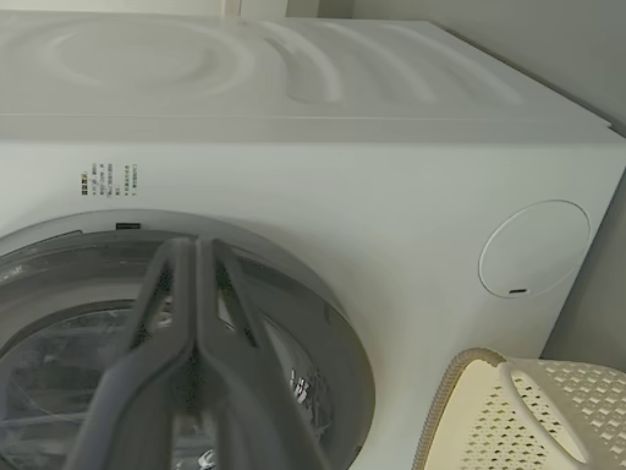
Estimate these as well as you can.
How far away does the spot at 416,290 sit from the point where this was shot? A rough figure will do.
21 inches.
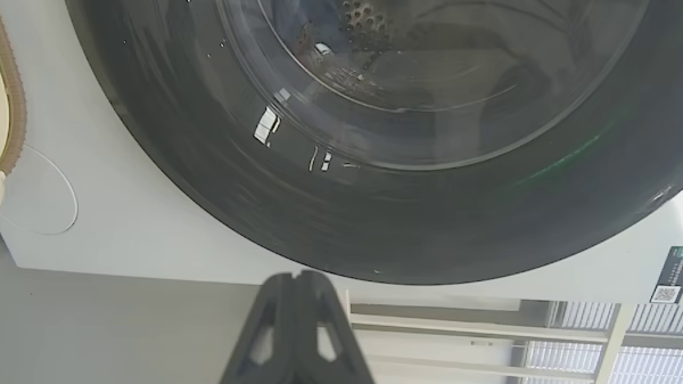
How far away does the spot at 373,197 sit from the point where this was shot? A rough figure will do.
17 inches.
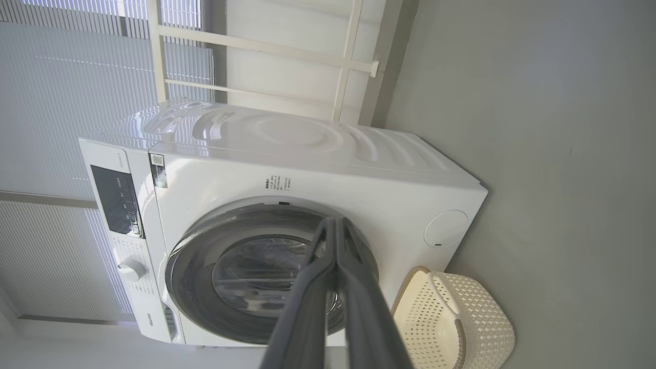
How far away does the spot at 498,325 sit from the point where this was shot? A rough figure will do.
16 inches.
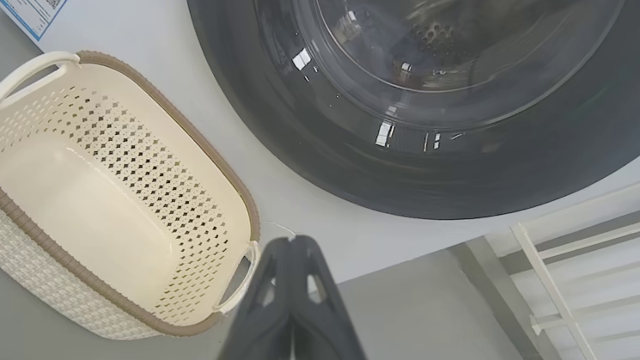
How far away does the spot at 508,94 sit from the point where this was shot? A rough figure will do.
16 inches.
